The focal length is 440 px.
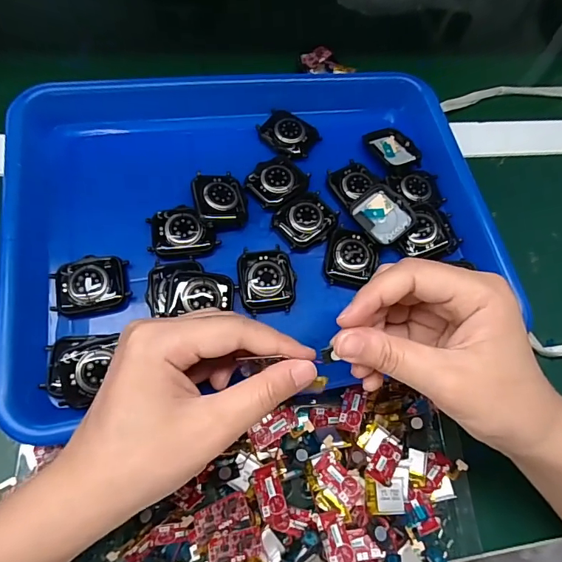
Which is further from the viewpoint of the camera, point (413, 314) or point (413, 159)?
point (413, 159)

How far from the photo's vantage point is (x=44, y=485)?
0.193m

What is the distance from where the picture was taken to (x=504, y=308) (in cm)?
20.2

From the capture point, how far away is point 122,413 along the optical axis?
0.616 ft

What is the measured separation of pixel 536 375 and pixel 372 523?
0.118 metres

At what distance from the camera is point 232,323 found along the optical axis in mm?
202

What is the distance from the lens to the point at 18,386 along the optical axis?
0.247 m

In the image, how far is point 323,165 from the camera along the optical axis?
336mm

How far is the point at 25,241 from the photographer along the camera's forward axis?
0.914 feet

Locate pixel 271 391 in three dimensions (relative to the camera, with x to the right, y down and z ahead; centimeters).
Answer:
(-0.4, 5.0, 20.2)

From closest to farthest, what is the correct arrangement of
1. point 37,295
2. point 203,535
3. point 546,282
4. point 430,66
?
point 203,535, point 37,295, point 546,282, point 430,66

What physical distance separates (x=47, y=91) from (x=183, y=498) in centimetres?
28.4

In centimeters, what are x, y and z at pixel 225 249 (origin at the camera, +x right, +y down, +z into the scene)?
(-3.8, -2.2, 30.3)

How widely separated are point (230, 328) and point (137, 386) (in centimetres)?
4.6

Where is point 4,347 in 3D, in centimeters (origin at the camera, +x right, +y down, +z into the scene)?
(-15.4, 3.7, 24.9)

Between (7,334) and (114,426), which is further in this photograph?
(7,334)

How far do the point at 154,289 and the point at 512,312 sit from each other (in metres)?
0.206

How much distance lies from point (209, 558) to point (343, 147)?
291 millimetres

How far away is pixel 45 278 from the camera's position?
0.281 meters

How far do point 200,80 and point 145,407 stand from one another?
291mm

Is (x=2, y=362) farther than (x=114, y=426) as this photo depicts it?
Yes

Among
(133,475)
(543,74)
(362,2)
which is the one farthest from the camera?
(543,74)

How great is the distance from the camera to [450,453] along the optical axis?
0.279m
